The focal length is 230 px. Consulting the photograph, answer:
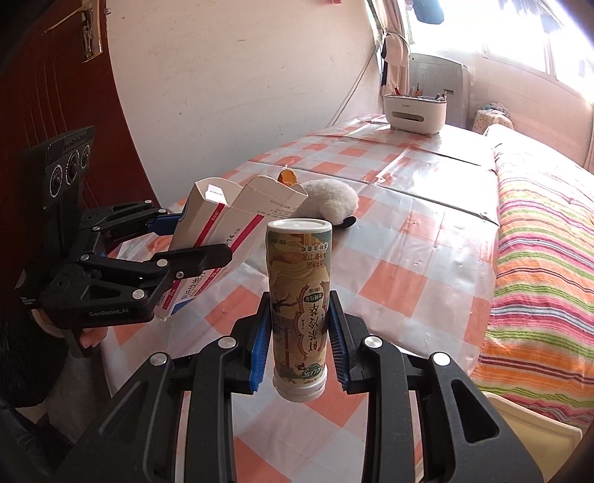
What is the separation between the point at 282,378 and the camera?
0.360 feet

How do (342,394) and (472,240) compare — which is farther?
(472,240)

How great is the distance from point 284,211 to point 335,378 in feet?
0.44

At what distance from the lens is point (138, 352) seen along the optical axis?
0.610 feet

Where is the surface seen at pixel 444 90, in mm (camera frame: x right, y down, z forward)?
(1197, -1260, 1262)

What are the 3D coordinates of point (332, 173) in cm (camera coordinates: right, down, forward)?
(6.7, -13.7, 42.6)

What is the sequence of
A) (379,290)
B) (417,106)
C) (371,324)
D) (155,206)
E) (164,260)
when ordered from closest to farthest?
(164,260) < (371,324) < (379,290) < (155,206) < (417,106)

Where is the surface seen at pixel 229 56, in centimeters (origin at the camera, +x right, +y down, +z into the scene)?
(-22.7, -61.9, 53.9)

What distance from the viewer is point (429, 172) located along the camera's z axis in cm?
38.5

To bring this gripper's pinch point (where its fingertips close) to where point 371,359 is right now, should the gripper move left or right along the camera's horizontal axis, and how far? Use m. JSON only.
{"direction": "right", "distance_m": 0.025}

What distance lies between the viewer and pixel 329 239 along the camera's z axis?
9.5 cm

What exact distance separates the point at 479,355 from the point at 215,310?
0.26 metres

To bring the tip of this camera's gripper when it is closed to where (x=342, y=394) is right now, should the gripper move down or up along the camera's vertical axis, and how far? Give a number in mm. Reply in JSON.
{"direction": "down", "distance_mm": 76}

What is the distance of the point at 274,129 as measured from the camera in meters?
0.81

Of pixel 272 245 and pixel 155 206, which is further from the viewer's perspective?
pixel 155 206

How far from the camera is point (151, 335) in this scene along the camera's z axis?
0.20m

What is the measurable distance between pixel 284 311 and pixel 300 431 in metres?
0.11

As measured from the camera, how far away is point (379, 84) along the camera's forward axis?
1.22 m

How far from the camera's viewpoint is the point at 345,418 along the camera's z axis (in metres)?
0.13

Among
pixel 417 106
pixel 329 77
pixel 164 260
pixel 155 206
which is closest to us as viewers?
pixel 164 260

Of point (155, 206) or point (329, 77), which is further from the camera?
point (329, 77)

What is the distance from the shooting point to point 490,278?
0.612 feet

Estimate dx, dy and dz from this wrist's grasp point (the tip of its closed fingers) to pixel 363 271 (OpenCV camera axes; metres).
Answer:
(0.068, -0.008, 0.103)

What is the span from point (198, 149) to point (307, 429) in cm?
73.4

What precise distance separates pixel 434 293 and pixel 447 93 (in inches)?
78.37

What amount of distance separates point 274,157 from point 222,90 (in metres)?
0.34

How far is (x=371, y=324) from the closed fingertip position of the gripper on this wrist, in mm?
91
